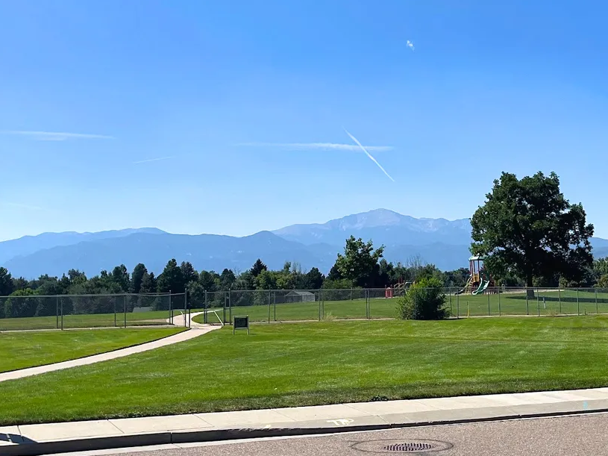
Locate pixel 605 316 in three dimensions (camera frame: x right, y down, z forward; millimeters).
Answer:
(20504, 6059, 54750)

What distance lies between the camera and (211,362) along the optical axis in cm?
2274

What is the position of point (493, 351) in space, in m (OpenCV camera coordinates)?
(5.86, 3.82, 24.65)

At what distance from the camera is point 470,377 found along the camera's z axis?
58.0 ft

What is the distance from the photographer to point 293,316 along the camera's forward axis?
191 ft

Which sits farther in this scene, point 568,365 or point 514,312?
point 514,312

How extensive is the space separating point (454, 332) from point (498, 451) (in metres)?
31.1

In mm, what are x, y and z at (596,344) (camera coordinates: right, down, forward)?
(9912, 3958, 27264)

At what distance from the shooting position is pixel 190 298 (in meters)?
57.8

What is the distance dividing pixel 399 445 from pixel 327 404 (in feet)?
11.7

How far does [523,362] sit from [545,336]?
16.3 m

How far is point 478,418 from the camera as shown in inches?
492

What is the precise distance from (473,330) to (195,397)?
2944cm

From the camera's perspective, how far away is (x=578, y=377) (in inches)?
693

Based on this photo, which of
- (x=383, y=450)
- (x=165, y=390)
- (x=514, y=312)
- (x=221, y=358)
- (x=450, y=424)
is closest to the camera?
(x=383, y=450)

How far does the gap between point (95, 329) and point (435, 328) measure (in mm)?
18813

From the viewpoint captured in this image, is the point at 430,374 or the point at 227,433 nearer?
the point at 227,433

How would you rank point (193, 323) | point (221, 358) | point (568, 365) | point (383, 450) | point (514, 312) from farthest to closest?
point (514, 312), point (193, 323), point (221, 358), point (568, 365), point (383, 450)

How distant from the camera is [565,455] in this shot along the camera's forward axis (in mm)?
9596

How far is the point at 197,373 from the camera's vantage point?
63.3ft

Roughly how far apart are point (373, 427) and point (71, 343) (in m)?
24.1

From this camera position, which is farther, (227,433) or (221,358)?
(221,358)

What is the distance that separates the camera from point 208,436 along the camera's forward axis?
11.0 metres
